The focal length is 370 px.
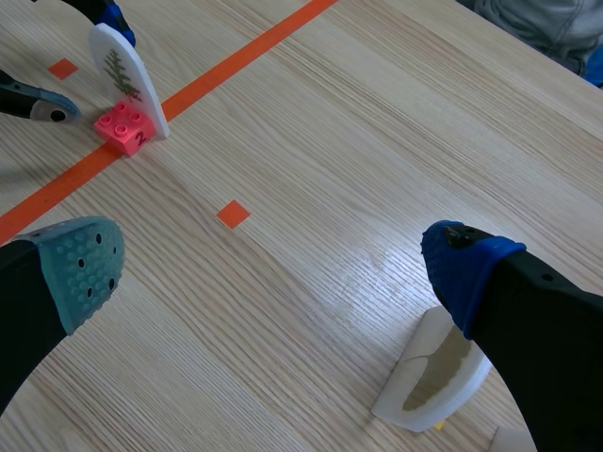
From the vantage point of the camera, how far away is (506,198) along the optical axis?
34.1cm

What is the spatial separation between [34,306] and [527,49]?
523mm

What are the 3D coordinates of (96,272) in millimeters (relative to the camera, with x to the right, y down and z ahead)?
(-56, 13, 98)

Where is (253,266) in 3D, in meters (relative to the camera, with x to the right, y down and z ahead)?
(-0.041, 0.032, 0.287)

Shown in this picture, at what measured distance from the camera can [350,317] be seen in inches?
11.05

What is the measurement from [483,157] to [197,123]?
274 millimetres

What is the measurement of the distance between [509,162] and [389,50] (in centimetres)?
17.4

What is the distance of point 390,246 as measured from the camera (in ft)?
1.01

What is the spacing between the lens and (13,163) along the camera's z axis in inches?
11.66

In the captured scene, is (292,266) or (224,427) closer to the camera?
(224,427)

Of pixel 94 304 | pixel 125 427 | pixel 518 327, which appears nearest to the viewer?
pixel 518 327

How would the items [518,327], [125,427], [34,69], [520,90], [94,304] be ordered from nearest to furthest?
1. [518,327]
2. [94,304]
3. [125,427]
4. [34,69]
5. [520,90]

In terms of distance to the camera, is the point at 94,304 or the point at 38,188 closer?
the point at 94,304

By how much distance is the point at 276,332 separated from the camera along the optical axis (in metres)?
0.27

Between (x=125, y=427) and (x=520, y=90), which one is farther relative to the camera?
(x=520, y=90)

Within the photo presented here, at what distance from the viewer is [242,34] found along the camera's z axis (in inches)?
15.11

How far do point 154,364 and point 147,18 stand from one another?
1.118 feet

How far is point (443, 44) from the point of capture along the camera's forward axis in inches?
16.33

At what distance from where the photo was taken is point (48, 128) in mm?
313

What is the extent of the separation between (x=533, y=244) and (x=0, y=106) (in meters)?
0.41

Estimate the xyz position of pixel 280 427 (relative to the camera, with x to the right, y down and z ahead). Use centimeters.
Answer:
(-1.8, 13.7, 24.6)

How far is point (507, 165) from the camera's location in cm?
35.7

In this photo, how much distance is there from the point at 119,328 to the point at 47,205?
0.12m
